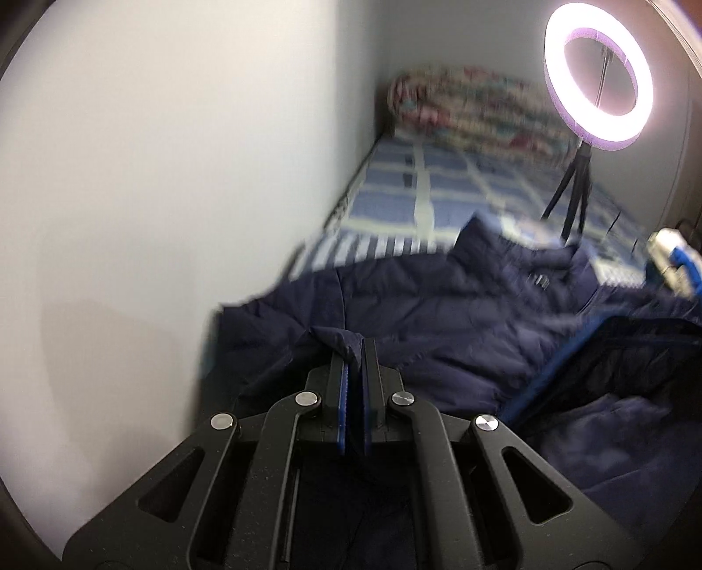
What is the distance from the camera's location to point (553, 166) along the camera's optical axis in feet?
2.386

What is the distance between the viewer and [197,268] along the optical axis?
0.173 m

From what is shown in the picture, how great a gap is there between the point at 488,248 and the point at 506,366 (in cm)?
16.1

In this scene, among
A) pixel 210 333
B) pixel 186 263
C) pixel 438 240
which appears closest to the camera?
pixel 186 263

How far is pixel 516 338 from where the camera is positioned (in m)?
0.177

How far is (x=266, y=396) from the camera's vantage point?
0.398 ft

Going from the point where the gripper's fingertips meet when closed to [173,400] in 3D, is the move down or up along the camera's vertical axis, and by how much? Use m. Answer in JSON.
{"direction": "down", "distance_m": 0.053}

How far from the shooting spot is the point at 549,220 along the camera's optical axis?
0.443 m

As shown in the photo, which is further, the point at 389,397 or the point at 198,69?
the point at 198,69

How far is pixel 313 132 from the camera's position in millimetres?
334

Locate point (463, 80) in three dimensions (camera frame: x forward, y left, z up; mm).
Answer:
(614, -344, 607)

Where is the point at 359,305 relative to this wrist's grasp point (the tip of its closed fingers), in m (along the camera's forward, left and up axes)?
(0.119, -0.008, 0.010)

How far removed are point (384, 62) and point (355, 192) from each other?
70.6 centimetres

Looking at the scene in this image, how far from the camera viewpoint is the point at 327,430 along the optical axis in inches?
2.48

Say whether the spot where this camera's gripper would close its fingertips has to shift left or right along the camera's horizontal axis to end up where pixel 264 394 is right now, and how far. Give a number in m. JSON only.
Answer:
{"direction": "left", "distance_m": 0.043}

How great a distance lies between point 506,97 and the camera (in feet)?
2.020

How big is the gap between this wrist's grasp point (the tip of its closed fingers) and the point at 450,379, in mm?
74

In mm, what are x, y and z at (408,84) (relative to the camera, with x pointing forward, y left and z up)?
(646, -171, 581)

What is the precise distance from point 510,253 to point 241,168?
29.9cm

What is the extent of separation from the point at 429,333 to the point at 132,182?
9.35 inches

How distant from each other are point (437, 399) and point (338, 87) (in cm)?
47.5

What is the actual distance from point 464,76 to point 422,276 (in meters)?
0.759

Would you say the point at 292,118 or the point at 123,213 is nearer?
the point at 123,213

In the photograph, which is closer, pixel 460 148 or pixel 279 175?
pixel 279 175

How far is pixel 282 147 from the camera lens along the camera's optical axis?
10.35 inches

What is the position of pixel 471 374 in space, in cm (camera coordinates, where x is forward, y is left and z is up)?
(15.8, -8.0, -6.4)

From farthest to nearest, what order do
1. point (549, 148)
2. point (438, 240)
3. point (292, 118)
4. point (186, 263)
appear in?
1. point (549, 148)
2. point (438, 240)
3. point (292, 118)
4. point (186, 263)
